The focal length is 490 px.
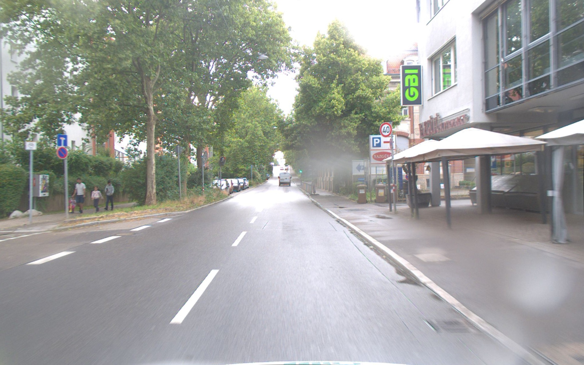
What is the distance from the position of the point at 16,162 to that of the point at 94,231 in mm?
14071

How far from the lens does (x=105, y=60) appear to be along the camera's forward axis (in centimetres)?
2025

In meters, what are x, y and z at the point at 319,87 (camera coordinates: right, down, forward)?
(1.87, -7.14, 39.98)

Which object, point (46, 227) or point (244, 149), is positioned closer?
point (46, 227)

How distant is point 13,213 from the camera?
2324 cm

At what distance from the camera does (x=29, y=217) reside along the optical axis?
22.6 meters

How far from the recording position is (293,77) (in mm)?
41529

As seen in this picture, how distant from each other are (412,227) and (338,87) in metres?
25.8

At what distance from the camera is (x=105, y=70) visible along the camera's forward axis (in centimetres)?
2079

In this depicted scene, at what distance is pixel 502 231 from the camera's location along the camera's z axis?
39.4ft

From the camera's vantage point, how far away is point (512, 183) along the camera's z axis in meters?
19.3

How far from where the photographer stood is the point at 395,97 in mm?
38437

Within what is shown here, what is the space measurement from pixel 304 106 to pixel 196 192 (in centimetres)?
1369

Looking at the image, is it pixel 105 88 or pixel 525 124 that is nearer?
pixel 525 124

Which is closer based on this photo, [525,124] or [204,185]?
[525,124]

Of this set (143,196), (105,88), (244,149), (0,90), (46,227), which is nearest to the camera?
(46,227)

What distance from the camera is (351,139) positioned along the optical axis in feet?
124

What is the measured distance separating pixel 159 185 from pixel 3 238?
34.8 feet

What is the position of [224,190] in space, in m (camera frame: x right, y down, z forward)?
(-6.04, 0.87, 40.95)

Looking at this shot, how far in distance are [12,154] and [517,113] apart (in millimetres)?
23331

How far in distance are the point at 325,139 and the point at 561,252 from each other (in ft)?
99.7

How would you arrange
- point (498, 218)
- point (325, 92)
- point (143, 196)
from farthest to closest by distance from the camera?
point (325, 92) > point (143, 196) > point (498, 218)

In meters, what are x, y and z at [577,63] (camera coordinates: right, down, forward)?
(6.64, -2.63, 11.64)
